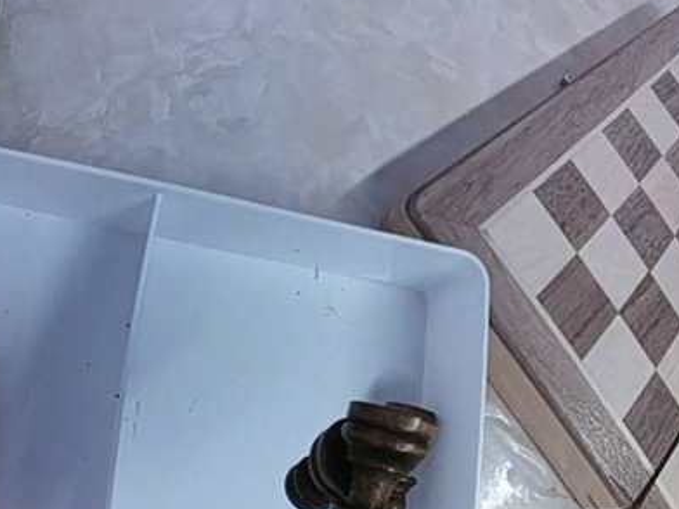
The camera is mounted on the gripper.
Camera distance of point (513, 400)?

The range from the camera to point (513, 400) is 0.217 m.

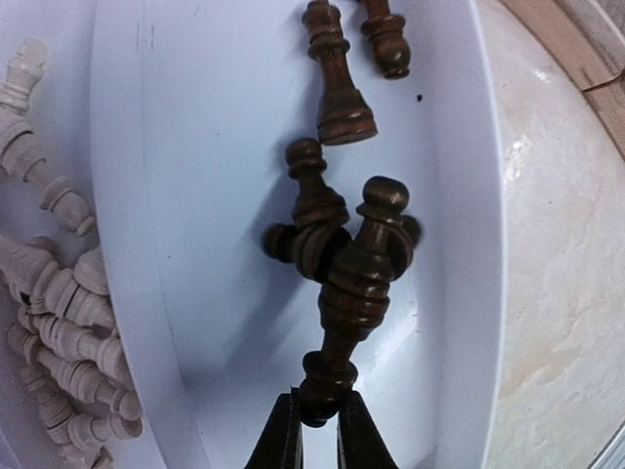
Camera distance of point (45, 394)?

The range from the camera to point (45, 394) is 0.102 m.

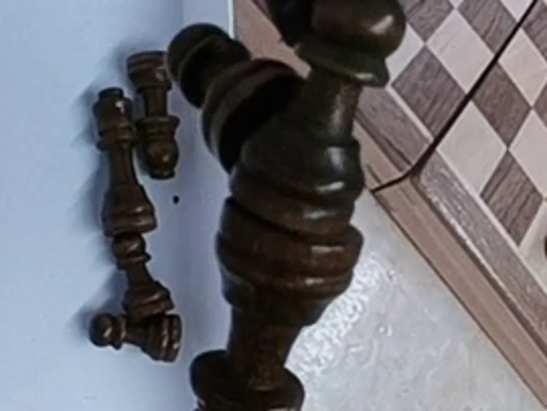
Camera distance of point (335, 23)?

The range from the camera to point (335, 23) is 0.073 m.

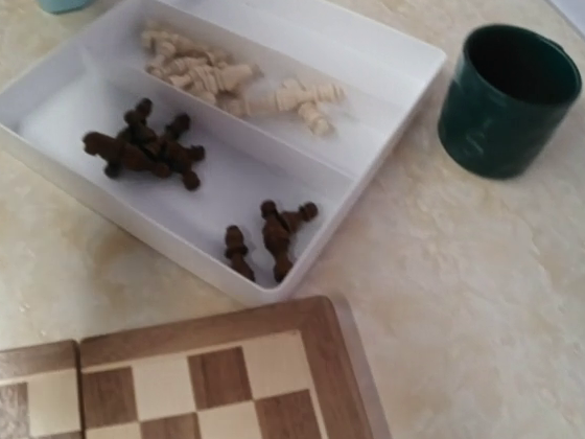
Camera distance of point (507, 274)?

The range from the camera to point (507, 274) is 0.350 m.

